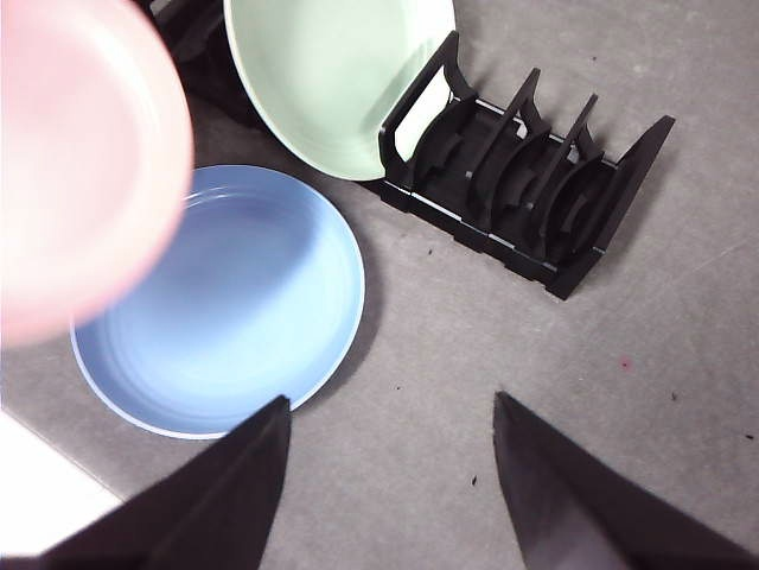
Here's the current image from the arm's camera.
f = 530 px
Only counting the approach direction, the green plate at (333,77) is forward of the fingertip plane by 31.2 cm.
The lateral and vertical move bringing the gripper in line with the green plate at (333,77) is 4.0 cm left and 7.0 cm up.
The left/right displacement of the pink plate at (77,166) relative to the tool tip is 16.2 cm left.
In the photo, the blue plate at (227,309) is found to the left of the gripper.
The blue plate at (227,309) is at a depth of 38.4 cm.
The along-axis distance from the fingertips to the pink plate at (77,166) works out to 17.8 cm.
